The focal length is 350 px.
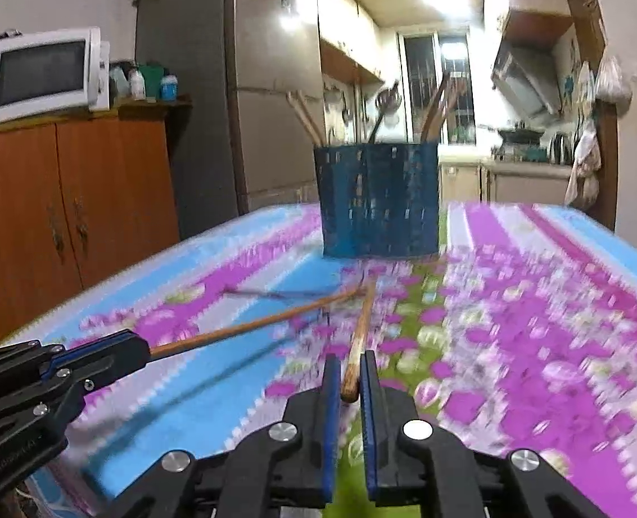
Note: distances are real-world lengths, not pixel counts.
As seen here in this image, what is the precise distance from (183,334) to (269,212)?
1.996ft

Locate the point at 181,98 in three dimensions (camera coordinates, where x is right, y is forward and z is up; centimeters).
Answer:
(-47.7, 103.0, 55.4)

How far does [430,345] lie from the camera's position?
21.9cm

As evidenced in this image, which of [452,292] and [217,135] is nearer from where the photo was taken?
[452,292]

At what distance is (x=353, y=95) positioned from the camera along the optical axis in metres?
3.331

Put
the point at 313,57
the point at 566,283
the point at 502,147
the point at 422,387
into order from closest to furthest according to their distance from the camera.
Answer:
the point at 422,387
the point at 566,283
the point at 313,57
the point at 502,147

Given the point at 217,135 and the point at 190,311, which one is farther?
the point at 217,135

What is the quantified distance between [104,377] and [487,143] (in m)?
3.770

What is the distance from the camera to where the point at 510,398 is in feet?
0.509

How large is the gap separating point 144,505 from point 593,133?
1.748 meters

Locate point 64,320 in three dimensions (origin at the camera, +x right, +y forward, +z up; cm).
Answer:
(-31.3, 33.3, -6.7)

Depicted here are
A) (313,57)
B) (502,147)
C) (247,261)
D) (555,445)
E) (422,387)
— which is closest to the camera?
(555,445)

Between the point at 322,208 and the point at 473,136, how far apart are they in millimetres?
3513

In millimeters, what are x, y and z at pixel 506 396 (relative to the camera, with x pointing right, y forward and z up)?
(102, 157, -74)

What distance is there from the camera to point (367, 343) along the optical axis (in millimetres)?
231

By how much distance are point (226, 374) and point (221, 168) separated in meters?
0.958

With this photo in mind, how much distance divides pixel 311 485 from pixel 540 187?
1.813m

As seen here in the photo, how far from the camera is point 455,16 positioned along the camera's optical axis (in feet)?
8.623

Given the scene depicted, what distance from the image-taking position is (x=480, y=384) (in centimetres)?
17.2

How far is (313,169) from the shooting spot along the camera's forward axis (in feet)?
4.462

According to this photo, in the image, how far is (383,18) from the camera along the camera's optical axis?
9.409ft

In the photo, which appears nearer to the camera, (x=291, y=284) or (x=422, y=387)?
(x=422, y=387)

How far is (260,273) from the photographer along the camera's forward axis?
0.408m
